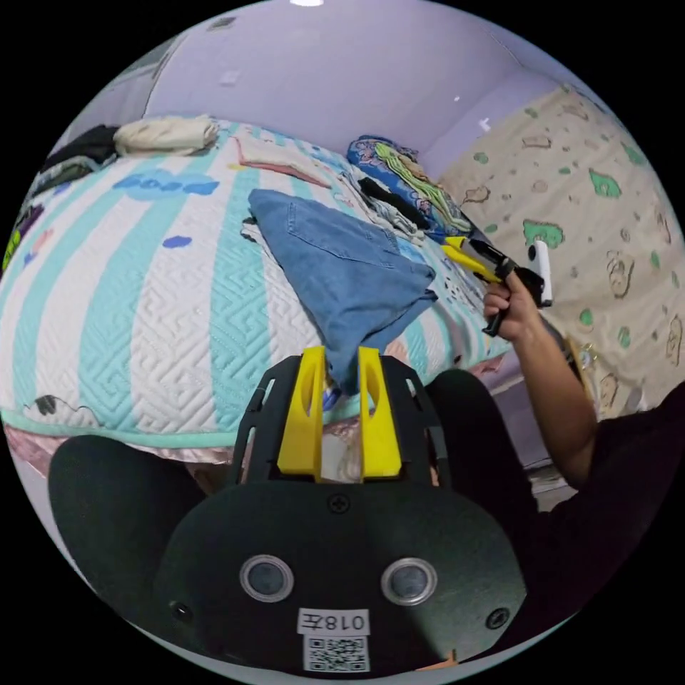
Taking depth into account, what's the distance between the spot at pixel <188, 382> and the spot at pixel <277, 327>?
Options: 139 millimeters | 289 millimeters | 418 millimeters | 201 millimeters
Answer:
139 millimeters
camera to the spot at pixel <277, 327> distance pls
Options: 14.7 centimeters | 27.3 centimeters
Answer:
27.3 centimeters
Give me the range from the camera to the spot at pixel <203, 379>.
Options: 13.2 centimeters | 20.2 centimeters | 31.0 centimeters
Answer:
20.2 centimeters
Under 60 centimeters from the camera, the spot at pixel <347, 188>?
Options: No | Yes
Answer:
No
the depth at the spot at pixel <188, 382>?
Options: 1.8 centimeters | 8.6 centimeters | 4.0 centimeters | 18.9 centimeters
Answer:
18.9 centimeters
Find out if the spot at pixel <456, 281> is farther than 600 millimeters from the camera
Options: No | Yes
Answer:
Yes
